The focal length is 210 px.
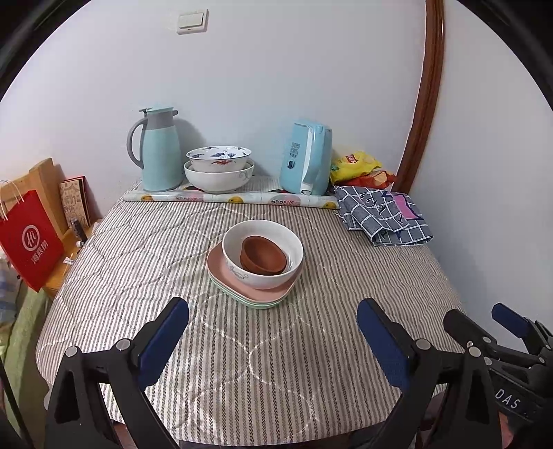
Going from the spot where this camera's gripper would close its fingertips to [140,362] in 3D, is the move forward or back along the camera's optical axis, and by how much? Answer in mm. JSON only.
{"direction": "back", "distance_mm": 72}

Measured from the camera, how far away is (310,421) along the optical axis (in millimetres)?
192

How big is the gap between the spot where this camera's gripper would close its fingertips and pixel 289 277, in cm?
18.1

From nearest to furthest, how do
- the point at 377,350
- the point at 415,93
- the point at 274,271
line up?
the point at 377,350 → the point at 274,271 → the point at 415,93

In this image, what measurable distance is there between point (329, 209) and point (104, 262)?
0.570 metres

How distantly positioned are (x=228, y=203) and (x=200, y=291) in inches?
10.60

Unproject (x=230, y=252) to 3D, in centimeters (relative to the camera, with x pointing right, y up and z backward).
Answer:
(-6.2, -1.9, -30.8)

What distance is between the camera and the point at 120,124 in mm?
496

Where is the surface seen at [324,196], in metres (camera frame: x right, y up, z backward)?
(0.140, 0.121, -0.563)

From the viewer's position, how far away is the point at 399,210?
519mm

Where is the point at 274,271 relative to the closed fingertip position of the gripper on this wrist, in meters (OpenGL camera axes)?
(0.002, -0.009, -0.167)

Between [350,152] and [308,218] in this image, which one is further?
[350,152]

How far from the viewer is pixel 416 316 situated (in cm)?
32.0

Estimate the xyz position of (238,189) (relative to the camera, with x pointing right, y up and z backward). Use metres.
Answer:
(-0.098, 0.146, -0.595)

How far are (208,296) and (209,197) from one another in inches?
10.98

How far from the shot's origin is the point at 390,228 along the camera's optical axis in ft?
1.594

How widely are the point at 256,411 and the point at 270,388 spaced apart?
38mm

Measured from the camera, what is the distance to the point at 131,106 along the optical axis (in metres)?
0.470

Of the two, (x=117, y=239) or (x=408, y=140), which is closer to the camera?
(x=117, y=239)

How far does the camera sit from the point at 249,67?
0.467 meters

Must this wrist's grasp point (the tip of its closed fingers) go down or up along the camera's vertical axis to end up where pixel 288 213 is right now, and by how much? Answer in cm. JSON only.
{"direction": "up", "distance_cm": 10.0}

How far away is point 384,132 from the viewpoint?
0.623m

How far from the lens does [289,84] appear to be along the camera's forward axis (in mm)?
514

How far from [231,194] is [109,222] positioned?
1.097ft

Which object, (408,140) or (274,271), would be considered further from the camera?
(408,140)

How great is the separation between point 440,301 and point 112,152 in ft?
3.513

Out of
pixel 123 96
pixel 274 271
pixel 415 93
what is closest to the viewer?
pixel 274 271
